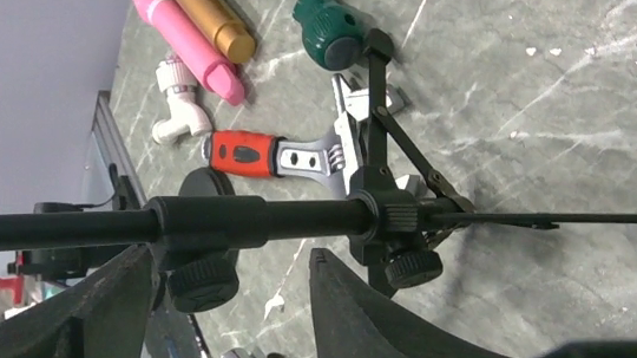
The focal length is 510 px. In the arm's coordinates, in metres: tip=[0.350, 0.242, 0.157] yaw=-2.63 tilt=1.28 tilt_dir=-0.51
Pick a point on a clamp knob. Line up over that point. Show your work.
Clamp knob: at (204, 281)
Spot straight below the gripper: (524, 250)
Gap right in the picture ≈ -0.008 m
Gap up in the picture ≈ -0.008 m
Picture right, in the arm's axes = (cos(yaw), sin(yaw)) = (cos(-2.63), sin(-2.63)) = (-0.872, -0.490)
Picture up, in the arm's axes = (-sin(yaw), cos(yaw)) = (0.490, -0.872)
Move = gap right × picture right + gap up × picture up = -0.008 × (-0.872, -0.490) + (-0.008) × (0.490, -0.872) = (0.003, 0.011) m
Target = tip + move = (0.350, 0.242) + (0.003, 0.011) = (0.353, 0.253) m
Length of the move = √(0.003² + 0.011²) = 0.011 m
Lined up before the move (within 0.02 m)? 0.011 < 0.02, so yes
